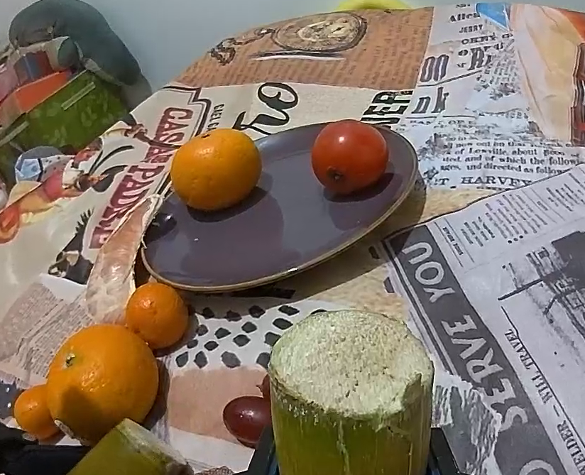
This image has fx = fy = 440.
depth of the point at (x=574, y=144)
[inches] 11.3
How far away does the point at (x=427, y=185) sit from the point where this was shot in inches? 11.2
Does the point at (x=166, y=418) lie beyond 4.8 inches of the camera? Yes
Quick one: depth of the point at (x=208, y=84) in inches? 22.4
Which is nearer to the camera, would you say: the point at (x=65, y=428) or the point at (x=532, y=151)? point at (x=65, y=428)
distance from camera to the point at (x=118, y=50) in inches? 57.5
